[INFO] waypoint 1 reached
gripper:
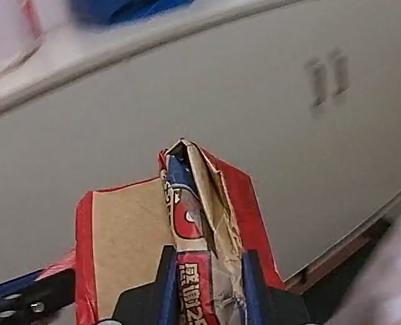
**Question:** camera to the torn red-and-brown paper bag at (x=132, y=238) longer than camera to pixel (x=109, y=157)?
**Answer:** no

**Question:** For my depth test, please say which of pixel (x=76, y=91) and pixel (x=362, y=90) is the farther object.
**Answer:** pixel (x=362, y=90)

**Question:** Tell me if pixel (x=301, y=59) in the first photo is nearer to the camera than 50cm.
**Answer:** no

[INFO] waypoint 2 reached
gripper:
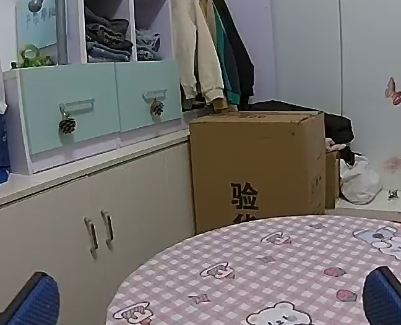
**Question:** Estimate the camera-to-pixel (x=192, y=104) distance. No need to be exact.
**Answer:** 162cm

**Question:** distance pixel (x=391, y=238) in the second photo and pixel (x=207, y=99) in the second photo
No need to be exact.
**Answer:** 108cm

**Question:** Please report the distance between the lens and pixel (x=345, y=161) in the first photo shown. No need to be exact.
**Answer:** 87cm

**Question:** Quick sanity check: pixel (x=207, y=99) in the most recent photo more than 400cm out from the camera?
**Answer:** no

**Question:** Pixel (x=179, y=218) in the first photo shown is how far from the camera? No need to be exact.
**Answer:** 12cm

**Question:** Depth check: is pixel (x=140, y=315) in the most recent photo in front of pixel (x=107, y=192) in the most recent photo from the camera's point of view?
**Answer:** yes

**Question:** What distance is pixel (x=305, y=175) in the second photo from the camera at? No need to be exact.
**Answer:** 124cm

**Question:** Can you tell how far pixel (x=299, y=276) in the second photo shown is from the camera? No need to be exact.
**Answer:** 52cm

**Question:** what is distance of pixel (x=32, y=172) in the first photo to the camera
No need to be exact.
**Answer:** 51cm

